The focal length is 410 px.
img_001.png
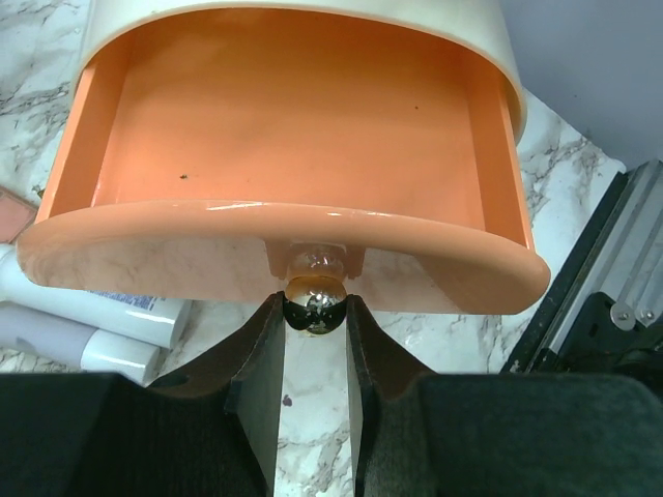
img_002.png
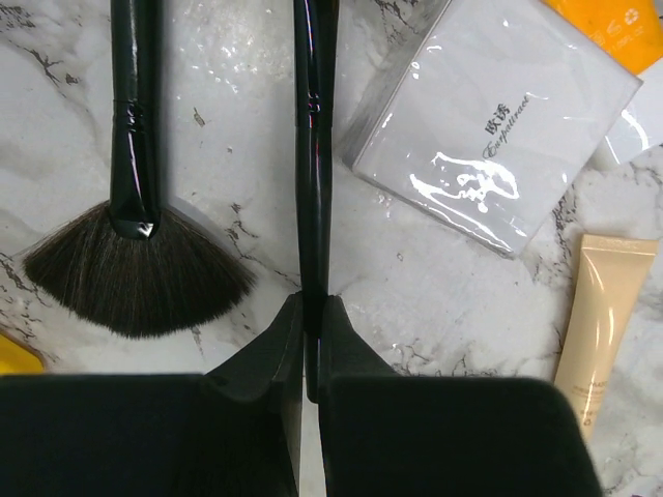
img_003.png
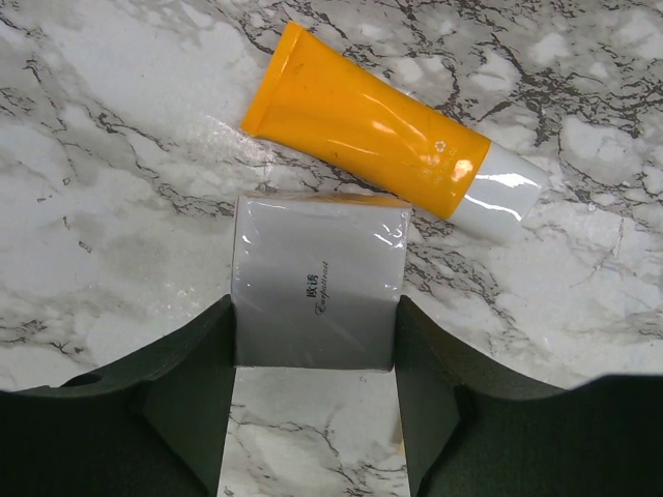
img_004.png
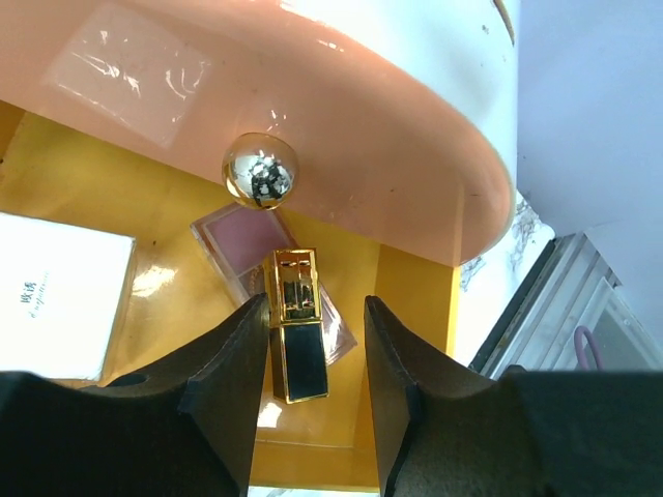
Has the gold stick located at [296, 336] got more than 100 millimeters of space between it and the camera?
Yes
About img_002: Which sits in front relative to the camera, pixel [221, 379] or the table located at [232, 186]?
Pixel [221, 379]
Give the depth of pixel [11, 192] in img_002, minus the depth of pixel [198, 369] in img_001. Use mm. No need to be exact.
59 millimeters
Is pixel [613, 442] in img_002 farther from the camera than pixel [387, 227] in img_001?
Yes
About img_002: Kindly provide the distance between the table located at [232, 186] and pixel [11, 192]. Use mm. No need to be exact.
76 millimeters
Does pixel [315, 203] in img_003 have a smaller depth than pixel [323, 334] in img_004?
Yes
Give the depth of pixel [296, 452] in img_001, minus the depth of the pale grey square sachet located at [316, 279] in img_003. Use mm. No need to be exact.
194 millimeters
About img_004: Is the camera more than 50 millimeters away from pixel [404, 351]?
Yes
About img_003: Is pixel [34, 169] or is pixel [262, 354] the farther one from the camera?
Pixel [34, 169]
